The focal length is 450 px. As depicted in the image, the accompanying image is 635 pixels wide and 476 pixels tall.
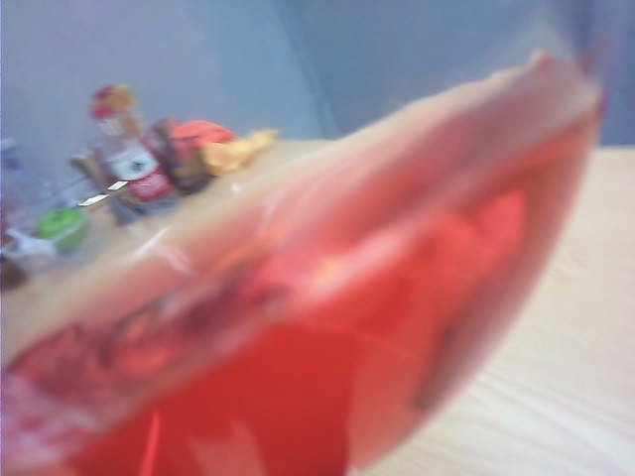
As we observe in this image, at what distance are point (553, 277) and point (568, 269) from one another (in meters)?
0.015

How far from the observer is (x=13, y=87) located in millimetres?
1004

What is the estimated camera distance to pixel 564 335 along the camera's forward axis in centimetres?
32.5

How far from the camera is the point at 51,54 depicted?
101.9 centimetres

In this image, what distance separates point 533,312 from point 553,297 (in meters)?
0.022

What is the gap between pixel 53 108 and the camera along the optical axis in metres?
1.030

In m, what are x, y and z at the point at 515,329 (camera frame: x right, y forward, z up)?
(0.147, 0.346, -0.071)

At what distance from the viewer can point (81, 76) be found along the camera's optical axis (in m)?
1.049

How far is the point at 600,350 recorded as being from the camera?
30.4 cm

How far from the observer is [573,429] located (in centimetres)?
26.7

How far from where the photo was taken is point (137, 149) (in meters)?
0.969

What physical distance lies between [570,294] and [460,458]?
0.161 metres

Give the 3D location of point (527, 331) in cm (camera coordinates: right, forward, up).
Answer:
(15.3, 34.1, -7.2)

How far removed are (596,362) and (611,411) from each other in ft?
0.122

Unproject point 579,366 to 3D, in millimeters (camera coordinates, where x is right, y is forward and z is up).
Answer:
(170, 300, -86)

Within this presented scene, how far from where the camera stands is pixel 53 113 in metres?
1.031

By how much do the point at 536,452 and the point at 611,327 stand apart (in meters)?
0.111
